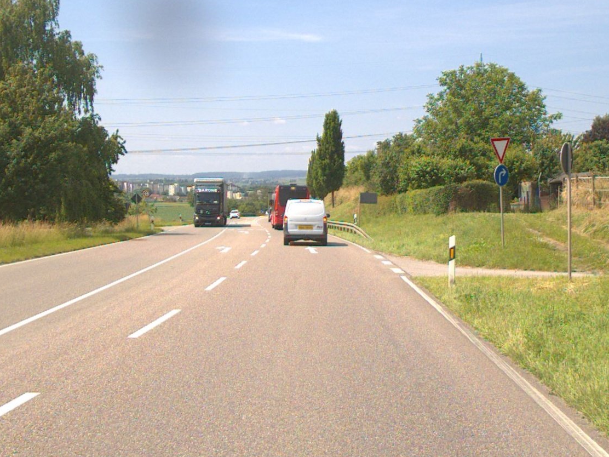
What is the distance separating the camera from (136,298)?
1531 centimetres

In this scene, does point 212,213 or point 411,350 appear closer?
point 411,350

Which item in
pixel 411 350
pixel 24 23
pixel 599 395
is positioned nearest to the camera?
pixel 599 395

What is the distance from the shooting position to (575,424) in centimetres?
633

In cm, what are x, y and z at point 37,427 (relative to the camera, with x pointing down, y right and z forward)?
(132, -186, 627)

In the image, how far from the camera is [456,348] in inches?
391

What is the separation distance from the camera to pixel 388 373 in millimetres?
8494

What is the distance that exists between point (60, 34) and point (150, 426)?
163 ft

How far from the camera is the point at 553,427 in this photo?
20.9 feet

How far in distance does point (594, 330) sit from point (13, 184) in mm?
34755

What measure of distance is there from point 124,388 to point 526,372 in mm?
3785

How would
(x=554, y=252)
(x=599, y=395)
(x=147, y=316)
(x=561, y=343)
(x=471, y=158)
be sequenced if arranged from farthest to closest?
1. (x=471, y=158)
2. (x=554, y=252)
3. (x=147, y=316)
4. (x=561, y=343)
5. (x=599, y=395)

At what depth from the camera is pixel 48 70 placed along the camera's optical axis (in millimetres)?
53228

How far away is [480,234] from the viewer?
1159 inches

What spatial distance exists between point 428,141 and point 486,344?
6859 cm

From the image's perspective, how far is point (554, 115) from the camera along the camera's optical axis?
7369 cm

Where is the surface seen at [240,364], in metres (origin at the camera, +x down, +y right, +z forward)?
(1.29, -0.64, 8.90)

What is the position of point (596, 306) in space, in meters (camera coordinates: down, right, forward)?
(1.11, 4.40, 13.23)

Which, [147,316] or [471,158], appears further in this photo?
[471,158]

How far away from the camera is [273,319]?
12.5 m

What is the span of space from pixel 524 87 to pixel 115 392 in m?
71.7

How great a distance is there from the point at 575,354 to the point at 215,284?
10.7m
